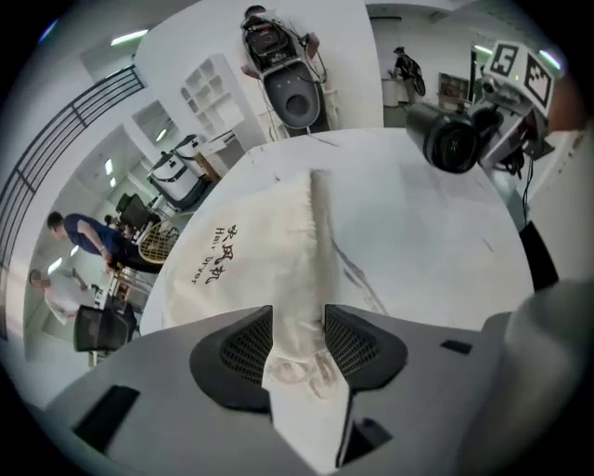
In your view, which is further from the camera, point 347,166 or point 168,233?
point 168,233

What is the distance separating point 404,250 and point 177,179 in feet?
10.748

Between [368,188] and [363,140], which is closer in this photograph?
[368,188]

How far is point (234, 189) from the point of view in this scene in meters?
0.337

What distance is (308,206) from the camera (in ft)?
0.583

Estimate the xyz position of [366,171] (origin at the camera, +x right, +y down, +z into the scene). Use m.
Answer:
(0.124, -0.121, 0.230)

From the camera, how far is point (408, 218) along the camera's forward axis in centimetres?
15.7

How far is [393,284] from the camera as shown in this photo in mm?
124

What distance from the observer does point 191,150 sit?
2.130m

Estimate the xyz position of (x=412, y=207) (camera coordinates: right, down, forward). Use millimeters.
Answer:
(160, -41, 163)

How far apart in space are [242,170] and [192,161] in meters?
3.035

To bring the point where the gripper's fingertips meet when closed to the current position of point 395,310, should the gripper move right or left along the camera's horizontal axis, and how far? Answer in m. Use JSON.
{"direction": "right", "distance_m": 0.087}

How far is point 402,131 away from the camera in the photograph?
0.285 m

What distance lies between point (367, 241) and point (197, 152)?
134.01 inches

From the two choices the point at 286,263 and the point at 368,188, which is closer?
the point at 286,263

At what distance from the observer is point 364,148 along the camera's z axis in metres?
0.277

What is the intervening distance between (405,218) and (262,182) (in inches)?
11.38

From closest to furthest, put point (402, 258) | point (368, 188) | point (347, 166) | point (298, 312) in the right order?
1. point (298, 312)
2. point (402, 258)
3. point (368, 188)
4. point (347, 166)

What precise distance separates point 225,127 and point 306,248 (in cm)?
301.9

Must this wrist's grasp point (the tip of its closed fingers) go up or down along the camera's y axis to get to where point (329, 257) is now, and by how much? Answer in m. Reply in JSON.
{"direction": "up", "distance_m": 0.030}

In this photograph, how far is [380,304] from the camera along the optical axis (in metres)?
0.119

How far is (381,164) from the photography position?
0.230 m

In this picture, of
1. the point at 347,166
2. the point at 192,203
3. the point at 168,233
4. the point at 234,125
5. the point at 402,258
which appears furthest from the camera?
the point at 192,203

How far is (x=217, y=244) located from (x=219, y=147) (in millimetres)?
2146

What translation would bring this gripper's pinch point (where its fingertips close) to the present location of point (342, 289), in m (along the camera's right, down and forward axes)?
(0.038, 0.002, 0.030)

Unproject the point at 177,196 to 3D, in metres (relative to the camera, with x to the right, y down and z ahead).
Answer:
(-2.407, -0.809, 2.224)

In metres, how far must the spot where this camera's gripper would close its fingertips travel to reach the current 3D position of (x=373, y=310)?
0.069
